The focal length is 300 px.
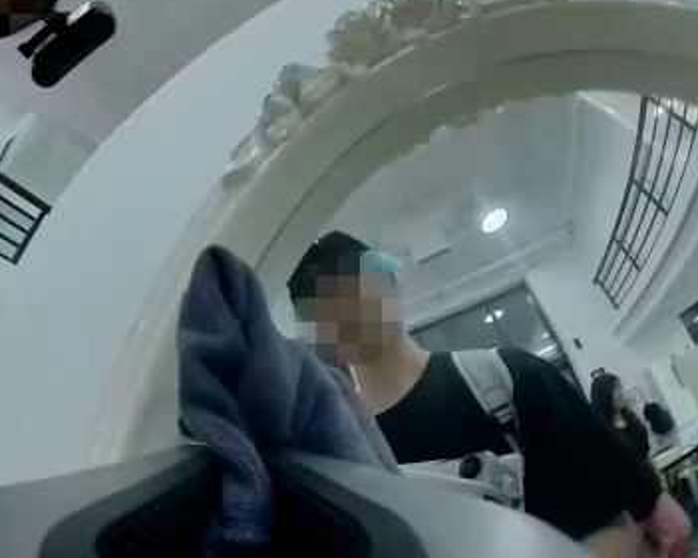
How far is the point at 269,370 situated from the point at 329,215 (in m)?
0.13

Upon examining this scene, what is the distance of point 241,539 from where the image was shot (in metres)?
0.07

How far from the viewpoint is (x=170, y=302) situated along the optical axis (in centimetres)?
13.6

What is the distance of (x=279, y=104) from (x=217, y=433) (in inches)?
7.43

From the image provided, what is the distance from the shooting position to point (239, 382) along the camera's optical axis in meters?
0.09

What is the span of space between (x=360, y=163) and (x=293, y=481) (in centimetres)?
18.1

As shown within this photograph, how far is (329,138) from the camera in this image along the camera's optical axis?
0.582 ft

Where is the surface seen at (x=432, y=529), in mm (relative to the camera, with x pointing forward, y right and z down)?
(58, 23, 55)

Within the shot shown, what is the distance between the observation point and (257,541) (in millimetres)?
72

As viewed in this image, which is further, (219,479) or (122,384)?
(122,384)

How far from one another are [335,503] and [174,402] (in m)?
0.10

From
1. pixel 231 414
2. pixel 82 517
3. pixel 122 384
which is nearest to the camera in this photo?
pixel 82 517

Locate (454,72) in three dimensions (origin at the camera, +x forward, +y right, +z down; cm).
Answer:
(18.4, 7.6, -13.2)

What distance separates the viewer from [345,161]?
18.9cm

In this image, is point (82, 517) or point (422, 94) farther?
point (422, 94)

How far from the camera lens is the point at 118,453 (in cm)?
9.7

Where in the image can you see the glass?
(557, 195)

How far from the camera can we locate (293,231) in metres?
0.18

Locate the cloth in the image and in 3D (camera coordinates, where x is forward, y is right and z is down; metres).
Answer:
[249, 433], at (0.089, -0.030, 0.052)
